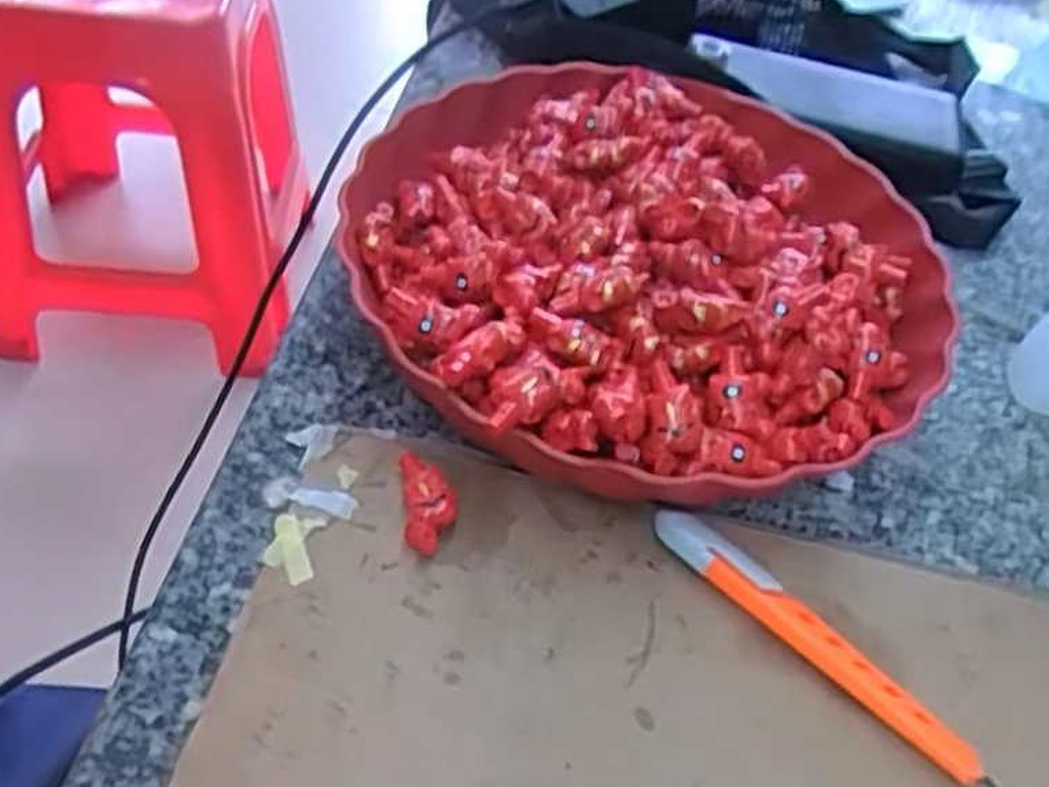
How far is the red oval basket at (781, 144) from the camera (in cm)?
42.6
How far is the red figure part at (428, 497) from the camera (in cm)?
35.6
